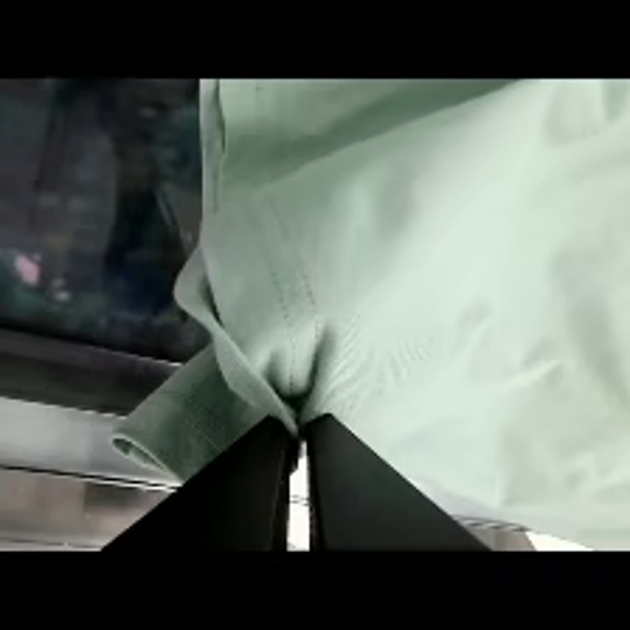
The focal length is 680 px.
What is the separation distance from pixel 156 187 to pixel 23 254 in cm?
6.0

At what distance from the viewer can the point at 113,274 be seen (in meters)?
0.282

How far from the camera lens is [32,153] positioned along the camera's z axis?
24.7cm

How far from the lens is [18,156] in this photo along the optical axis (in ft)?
0.809

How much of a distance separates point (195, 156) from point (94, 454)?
0.161 metres

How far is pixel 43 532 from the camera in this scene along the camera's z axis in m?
0.354

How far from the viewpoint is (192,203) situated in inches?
10.55

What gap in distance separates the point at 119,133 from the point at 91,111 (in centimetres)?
1.2

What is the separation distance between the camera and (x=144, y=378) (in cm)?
31.5

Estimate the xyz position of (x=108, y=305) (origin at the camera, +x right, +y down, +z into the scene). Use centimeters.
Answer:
(-8.0, -0.9, 29.0)

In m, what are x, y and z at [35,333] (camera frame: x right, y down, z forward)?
(-0.112, 0.003, 0.292)

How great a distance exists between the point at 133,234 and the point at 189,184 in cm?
3.2

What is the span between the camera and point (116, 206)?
0.264 m

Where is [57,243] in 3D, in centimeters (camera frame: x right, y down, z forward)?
(-9.4, -3.3, 26.9)

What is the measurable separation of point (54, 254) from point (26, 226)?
0.051ft

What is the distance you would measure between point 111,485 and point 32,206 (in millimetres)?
154

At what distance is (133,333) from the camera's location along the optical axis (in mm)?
300

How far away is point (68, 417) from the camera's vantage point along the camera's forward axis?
32.3cm
